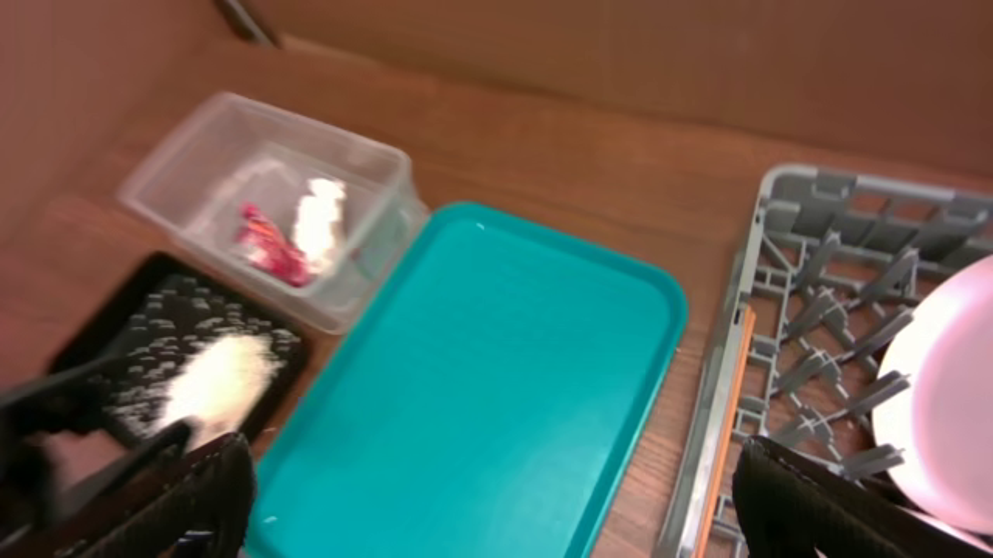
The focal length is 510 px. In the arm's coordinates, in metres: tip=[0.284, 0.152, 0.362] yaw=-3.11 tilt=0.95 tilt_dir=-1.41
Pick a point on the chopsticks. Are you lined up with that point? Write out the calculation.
Chopsticks: at (730, 419)
Spot straight below the gripper: (572, 535)
Gap right in the picture ≈ 0.120 m
Gap up in the picture ≈ 0.071 m
Picture right, in the arm's axes = (cos(yaw), sin(yaw)) = (cos(-3.11), sin(-3.11)) = (-1.000, -0.032)
Picture up, in the arm's axes = (-sin(yaw), cos(yaw)) = (0.032, -1.000)
Move = gap right × picture right + gap up × picture up = 0.120 × (-1.000, -0.032) + 0.071 × (0.032, -1.000) = (-0.118, -0.075) m
Goal = tip + move = (0.284, 0.152) + (-0.118, -0.075) = (0.166, 0.077) m
Distance to move = √((-0.118)² + (-0.075)²) = 0.140 m
Lined up (within 0.02 m)? 0.140 ≥ 0.02, so no
